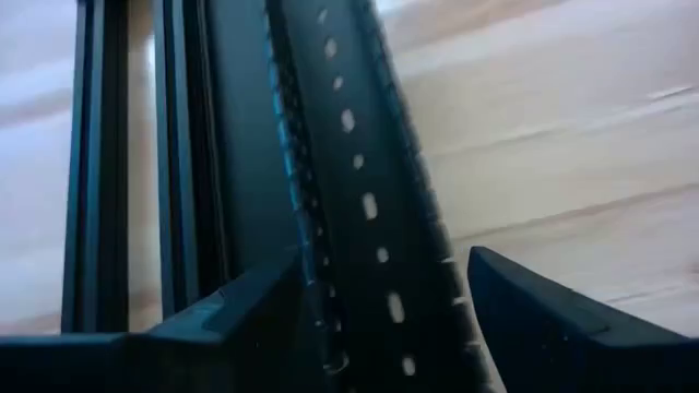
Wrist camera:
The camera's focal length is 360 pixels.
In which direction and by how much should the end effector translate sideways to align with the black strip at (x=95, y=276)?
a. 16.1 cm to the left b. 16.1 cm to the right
a.

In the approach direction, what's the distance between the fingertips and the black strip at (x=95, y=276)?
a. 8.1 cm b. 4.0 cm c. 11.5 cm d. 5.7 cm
a.

